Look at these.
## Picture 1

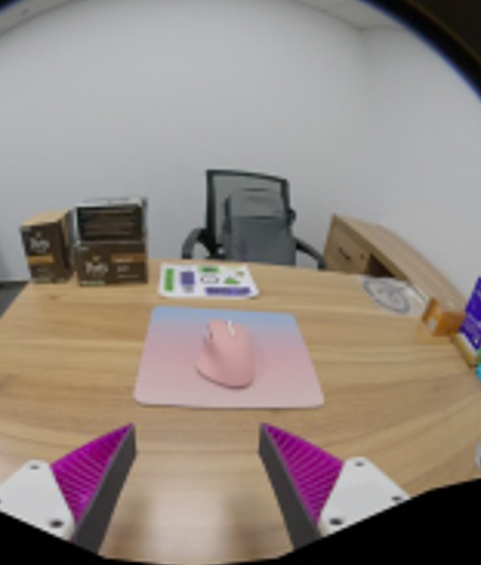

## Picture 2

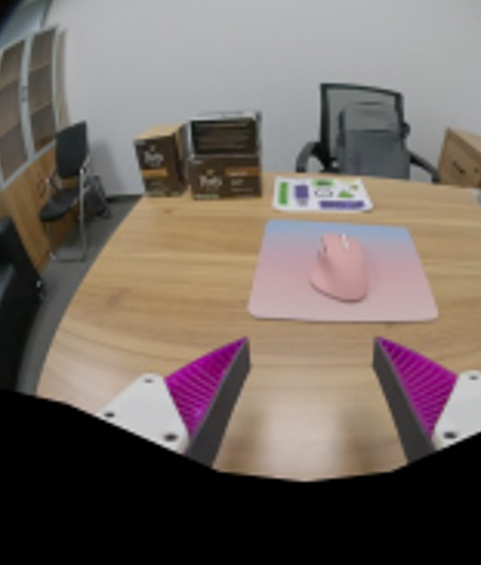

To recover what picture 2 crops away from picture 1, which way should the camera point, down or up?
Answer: up
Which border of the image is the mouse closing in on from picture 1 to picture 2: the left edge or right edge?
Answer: right edge
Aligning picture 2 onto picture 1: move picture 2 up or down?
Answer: down
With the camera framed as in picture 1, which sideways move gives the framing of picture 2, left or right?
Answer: left
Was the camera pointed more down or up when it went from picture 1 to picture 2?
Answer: down
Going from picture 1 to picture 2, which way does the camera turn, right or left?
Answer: left
